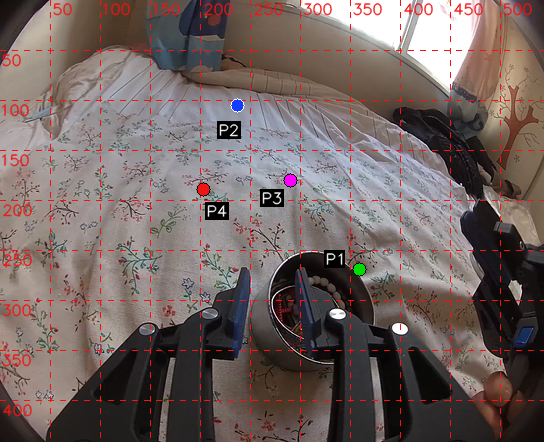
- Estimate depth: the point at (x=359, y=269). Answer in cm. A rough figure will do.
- 22 cm
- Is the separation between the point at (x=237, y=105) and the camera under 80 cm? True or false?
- true
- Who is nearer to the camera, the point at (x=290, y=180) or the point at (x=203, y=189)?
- the point at (x=203, y=189)
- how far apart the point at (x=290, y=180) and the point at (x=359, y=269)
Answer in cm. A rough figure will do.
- 15 cm
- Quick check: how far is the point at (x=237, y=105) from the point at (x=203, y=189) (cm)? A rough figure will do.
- 41 cm
